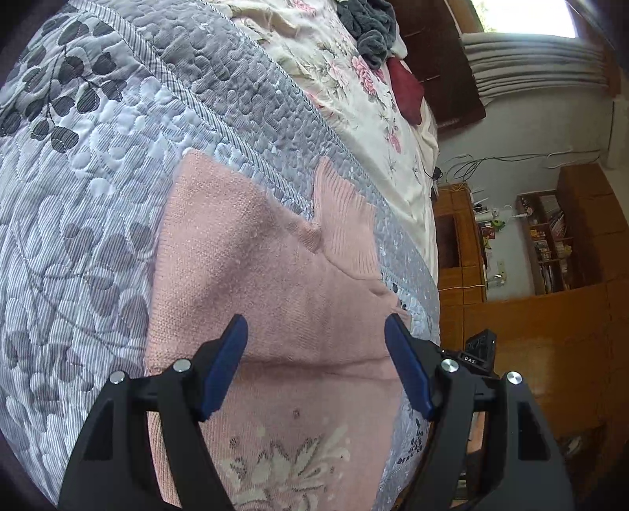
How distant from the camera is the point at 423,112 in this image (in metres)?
1.11

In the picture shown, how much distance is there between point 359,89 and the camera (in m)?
0.54

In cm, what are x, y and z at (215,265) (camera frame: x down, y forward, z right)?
(0.5, 17.7, -7.8)

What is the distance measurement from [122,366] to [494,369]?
193.8 cm

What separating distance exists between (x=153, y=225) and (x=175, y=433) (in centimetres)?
14.4

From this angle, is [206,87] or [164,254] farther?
[206,87]

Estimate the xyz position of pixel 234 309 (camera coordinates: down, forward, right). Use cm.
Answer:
(4.1, 18.6, -6.6)

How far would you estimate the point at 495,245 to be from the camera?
7.081 ft

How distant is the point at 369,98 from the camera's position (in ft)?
1.93

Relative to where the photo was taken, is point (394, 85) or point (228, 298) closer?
point (228, 298)

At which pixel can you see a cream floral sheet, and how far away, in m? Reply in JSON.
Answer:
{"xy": [354, 79], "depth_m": 0.523}

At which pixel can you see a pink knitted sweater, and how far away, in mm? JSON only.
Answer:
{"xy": [274, 256], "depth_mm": 241}

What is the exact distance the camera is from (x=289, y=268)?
0.843ft

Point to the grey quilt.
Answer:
(98, 196)

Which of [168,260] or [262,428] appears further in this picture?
[262,428]

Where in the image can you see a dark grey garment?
(365, 23)

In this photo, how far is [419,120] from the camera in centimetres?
101.4

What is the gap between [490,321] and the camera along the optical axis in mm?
1424

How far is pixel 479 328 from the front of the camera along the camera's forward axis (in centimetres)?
145.1

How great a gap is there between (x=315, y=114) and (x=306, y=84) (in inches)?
2.21

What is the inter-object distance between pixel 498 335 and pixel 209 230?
1.93m
